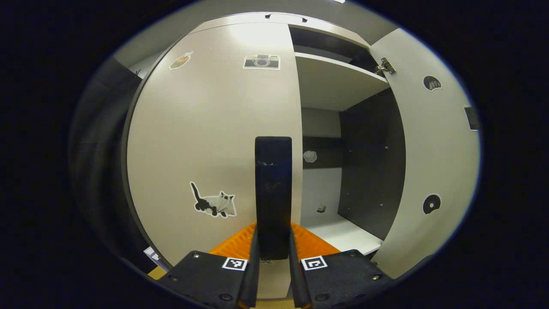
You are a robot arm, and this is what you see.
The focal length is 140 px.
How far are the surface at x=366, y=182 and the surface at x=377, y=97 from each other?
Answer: 10.8 inches
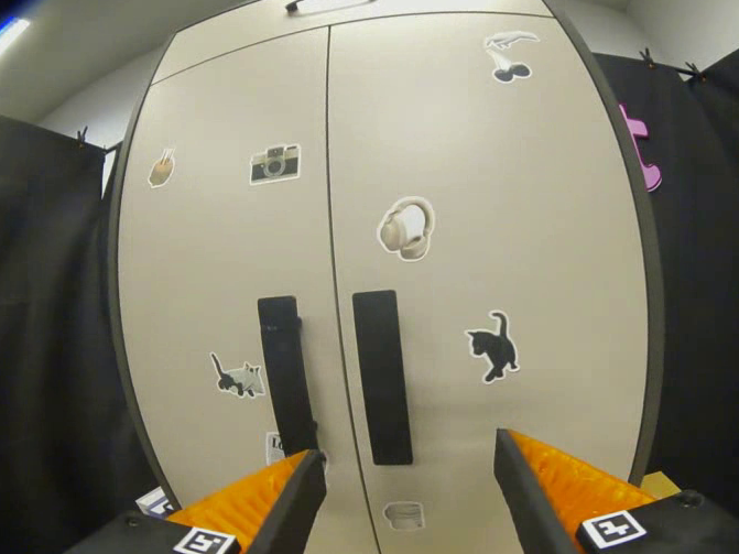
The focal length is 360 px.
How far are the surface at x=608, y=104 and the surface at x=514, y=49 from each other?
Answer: 4.4 inches
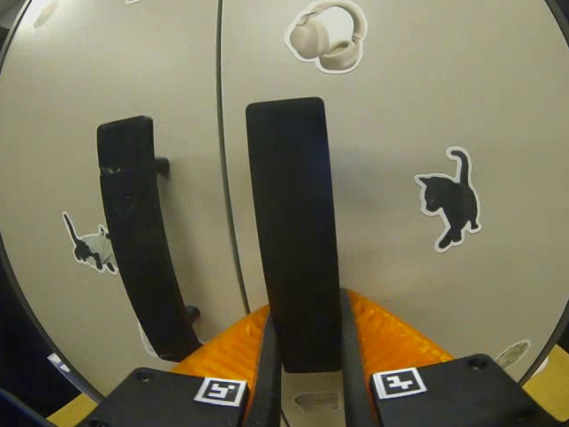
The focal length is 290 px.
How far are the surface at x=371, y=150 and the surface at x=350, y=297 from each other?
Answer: 3.3 inches
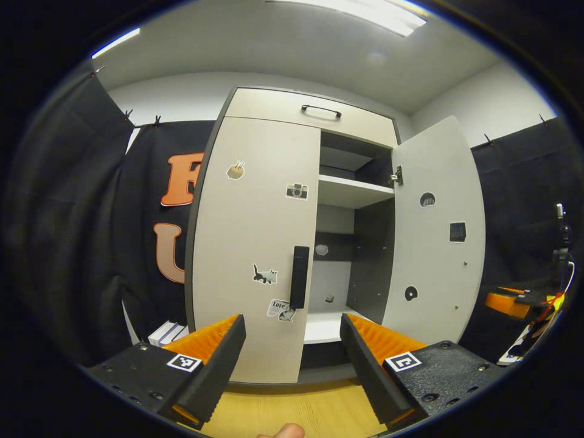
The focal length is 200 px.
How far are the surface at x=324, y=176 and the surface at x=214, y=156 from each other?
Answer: 10.5 inches
